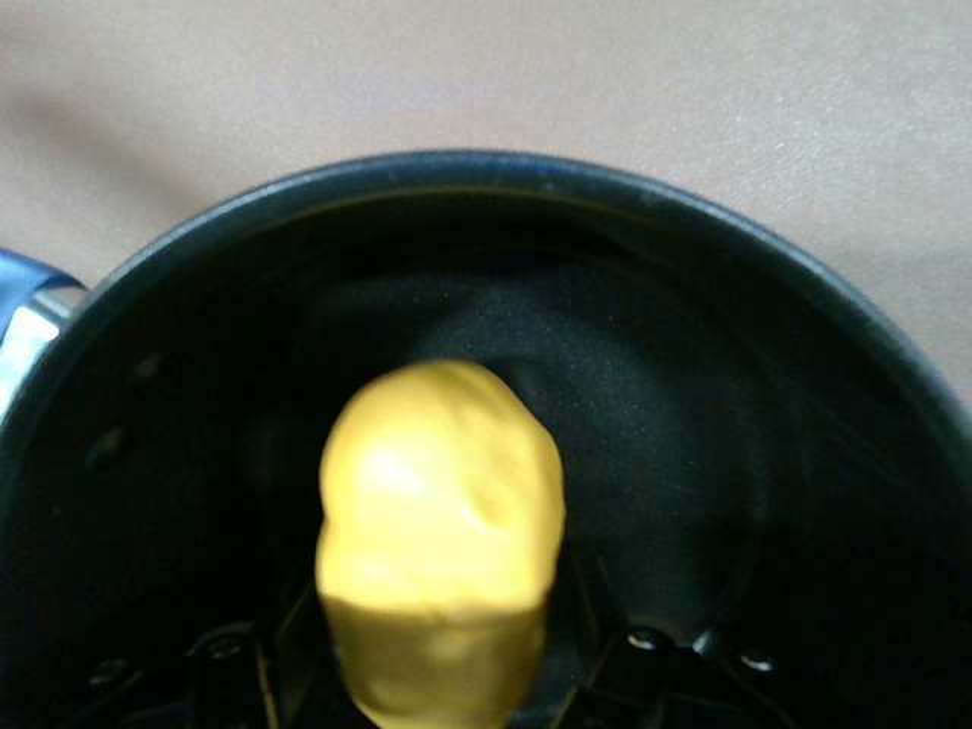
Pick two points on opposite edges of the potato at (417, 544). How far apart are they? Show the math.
Actual span ≈ 5.0 cm
Opposite edges: (317, 539), (557, 551)
Span in the image = √((557 − 317)² + (551 − 539)²) = 240 px
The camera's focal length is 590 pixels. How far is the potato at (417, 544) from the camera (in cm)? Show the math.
Distance from the camera = focal length × actual span / span in the image = 590 × 5.0 / 240 = 12.3 cm
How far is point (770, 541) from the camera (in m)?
0.16
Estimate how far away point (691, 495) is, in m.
0.16
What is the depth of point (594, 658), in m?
0.12
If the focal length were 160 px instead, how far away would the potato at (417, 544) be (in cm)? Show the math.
Distance from the camera = focal length × actual span / span in the image = 160 × 5.0 / 240 = 3.3 cm
